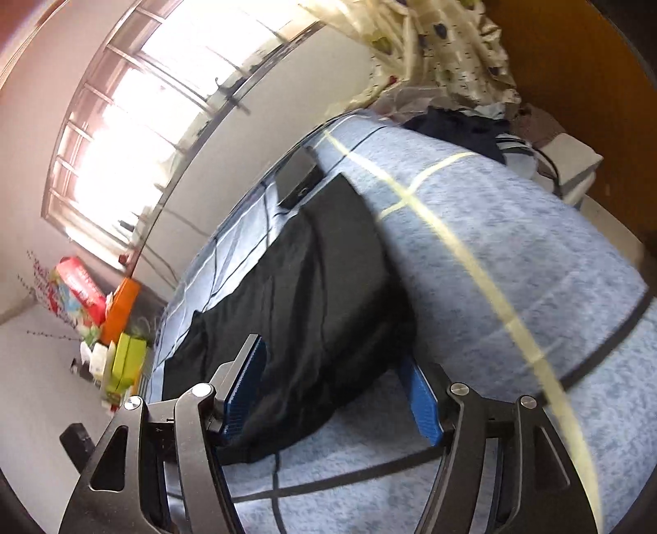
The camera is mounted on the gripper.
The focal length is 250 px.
the point at (203, 257) range from camera - 52.6cm.
deeper object, the point at (247, 159) vs the point at (457, 421) - The point at (247, 159).
depth to the point at (263, 408) - 14.8cm.
the point at (284, 316) camera distance - 17.4cm.
the point at (326, 163) distance from lens - 32.7cm.
depth at the point at (187, 88) - 48.8cm.
